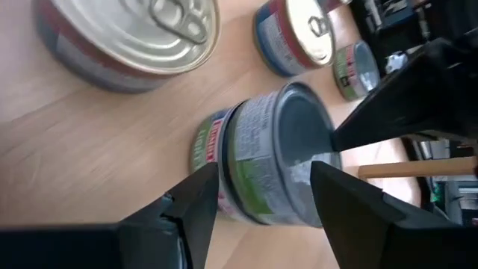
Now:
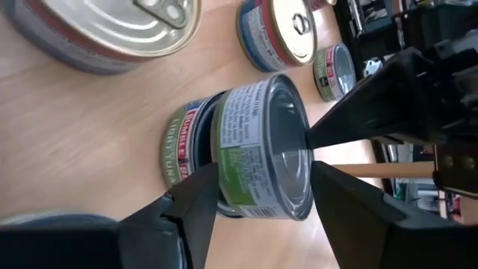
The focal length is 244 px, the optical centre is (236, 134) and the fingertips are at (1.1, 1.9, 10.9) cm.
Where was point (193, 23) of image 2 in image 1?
[213, 37]
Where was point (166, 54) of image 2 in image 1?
[189, 69]
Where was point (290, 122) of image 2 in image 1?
[312, 125]
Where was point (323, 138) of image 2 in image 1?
[349, 139]
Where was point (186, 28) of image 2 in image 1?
[207, 43]
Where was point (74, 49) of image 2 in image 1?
[107, 73]
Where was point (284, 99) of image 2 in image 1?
[301, 104]
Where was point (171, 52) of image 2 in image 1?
[194, 67]
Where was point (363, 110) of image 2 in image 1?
[390, 108]
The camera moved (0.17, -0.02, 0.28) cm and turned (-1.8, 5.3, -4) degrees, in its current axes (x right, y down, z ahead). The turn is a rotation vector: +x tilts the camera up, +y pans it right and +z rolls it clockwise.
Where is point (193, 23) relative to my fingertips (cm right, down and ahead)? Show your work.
Match in image 1: (213, 37)
Lens distortion: small
Without the rotation = (213, 37) rotated by (1.8, -5.3, 4) degrees = (197, 25)
Shift in x = 197 − 193 = 4 px, too small to triangulate
Depth by eye ≈ 13.5 cm
Right of the camera = (x − centre x) × depth ÷ focal length = (193 − 236) × 13.5 ÷ 244 = -2.4 cm
Down from the camera = (y − centre y) × depth ÷ focal length = (23 − 134) × 13.5 ÷ 244 = -6.1 cm
From the fingertips = (right, down, depth) − fingertips = (-2.4, -6.1, 13.5) − (1.1, 1.9, 10.9) = (-3.5, -8.0, 2.6) cm
If I closed now, would that point be between the fingertips? no
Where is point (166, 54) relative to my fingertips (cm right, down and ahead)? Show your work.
Match in image 1: (189, 69)
Lens distortion: small
Without the rotation = (189, 69) rotated by (1.8, -5.3, 4) degrees = (170, 55)
Shift in x = 170 − 166 = 4 px, too small to triangulate
Depth by eye ≈ 12.1 cm
Right of the camera = (x − centre x) × depth ÷ focal length = (166 − 236) × 12.1 ÷ 244 = -3.5 cm
Down from the camera = (y − centre y) × depth ÷ focal length = (54 − 134) × 12.1 ÷ 244 = -4.0 cm
From the fingertips = (right, down, depth) − fingertips = (-3.5, -4.0, 12.1) − (1.1, 1.9, 10.9) = (-4.6, -5.9, 1.2) cm
If I closed now, would that point be between the fingertips? no
